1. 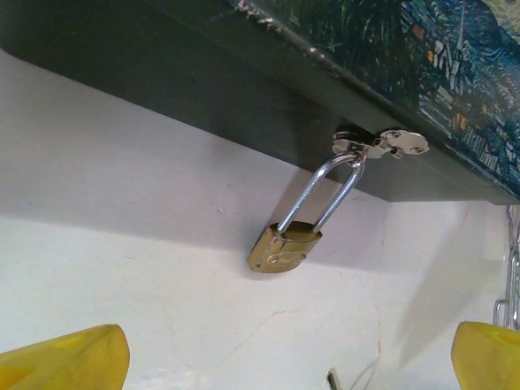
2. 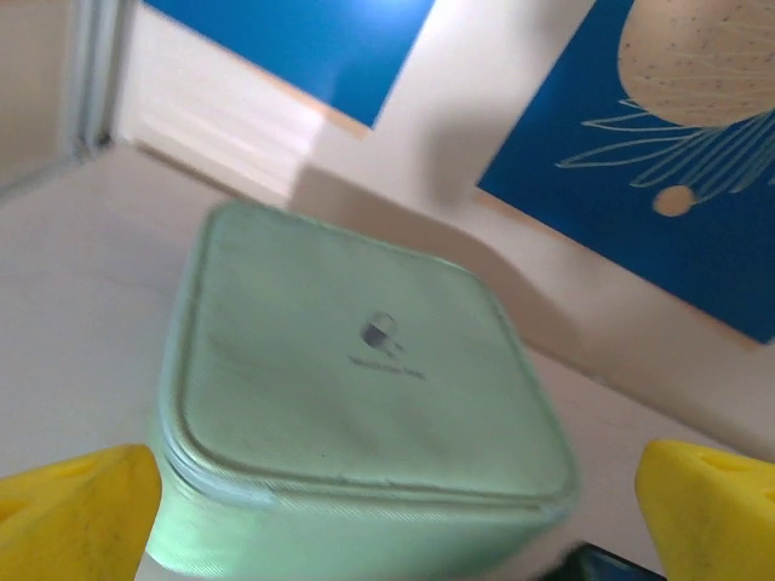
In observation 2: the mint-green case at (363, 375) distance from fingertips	19cm.
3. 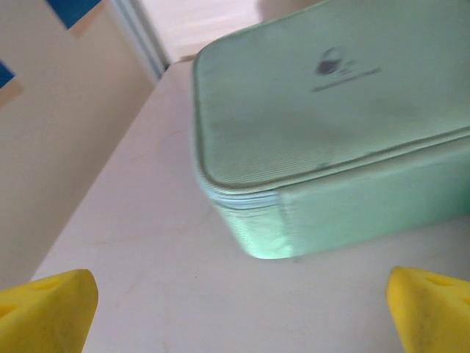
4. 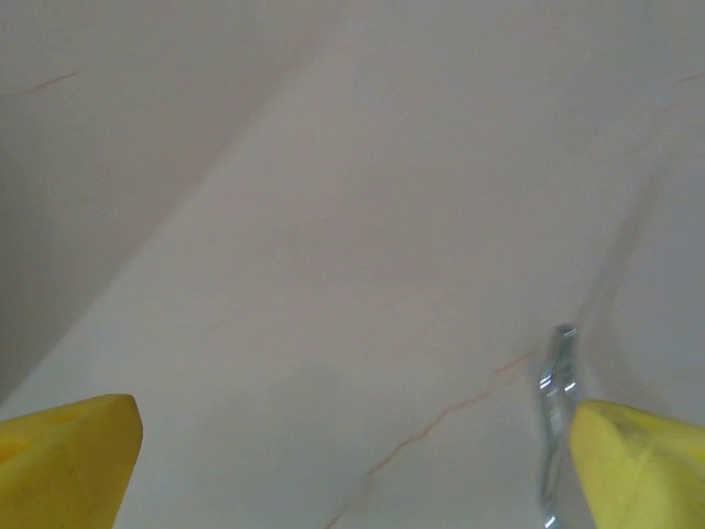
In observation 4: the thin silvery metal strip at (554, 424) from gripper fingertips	15cm.
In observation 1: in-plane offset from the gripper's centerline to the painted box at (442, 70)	Right: 5cm, up: 6cm.
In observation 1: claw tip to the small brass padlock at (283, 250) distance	7cm.
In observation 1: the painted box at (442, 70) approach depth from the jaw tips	7cm.
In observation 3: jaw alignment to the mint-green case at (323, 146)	Right: 5cm, up: 1cm.
